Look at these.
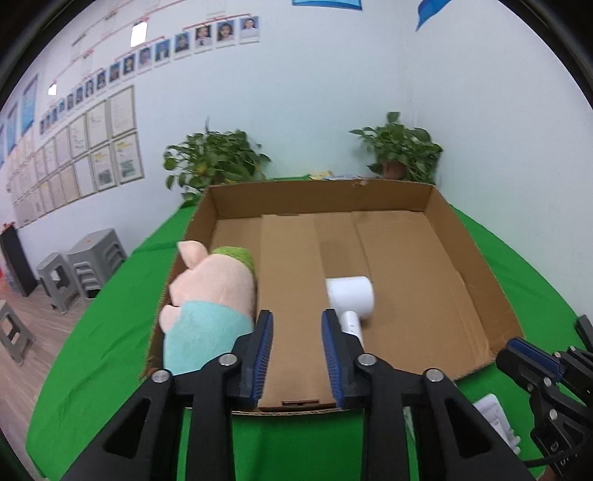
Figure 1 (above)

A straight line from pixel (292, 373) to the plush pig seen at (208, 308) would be 10.1 cm long.
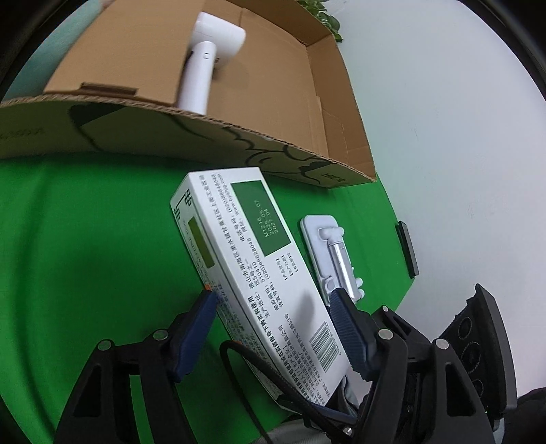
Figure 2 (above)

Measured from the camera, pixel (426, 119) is 48.6 cm away.
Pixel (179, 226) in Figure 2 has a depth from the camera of 12.6 cm.
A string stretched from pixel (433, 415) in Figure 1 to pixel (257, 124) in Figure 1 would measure 126.3 cm.
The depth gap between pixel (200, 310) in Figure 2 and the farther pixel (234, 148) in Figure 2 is 5.4 cm.
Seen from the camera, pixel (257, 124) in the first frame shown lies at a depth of 103.7 cm.
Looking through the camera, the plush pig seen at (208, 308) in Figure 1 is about 20.6 cm away.
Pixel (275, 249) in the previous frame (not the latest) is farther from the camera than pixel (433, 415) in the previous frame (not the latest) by 24.7 cm.
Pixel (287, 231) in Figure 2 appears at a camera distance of 14.6 cm.
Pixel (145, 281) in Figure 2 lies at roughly 10.4 cm from the camera.
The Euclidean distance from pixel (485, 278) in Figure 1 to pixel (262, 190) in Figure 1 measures 40.9 cm.
